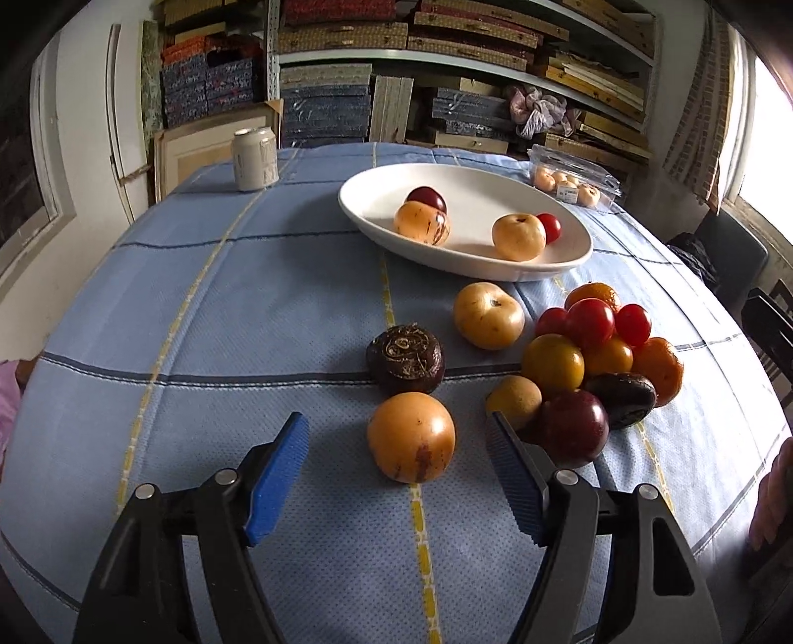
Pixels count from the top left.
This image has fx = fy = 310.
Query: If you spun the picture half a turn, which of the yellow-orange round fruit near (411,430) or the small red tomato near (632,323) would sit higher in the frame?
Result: the yellow-orange round fruit
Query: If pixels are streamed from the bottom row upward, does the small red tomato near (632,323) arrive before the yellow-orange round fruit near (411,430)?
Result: no
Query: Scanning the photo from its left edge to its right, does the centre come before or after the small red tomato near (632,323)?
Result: before
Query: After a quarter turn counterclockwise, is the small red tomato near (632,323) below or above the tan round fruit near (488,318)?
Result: above
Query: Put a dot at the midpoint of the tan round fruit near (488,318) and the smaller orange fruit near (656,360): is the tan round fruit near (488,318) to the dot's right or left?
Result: left
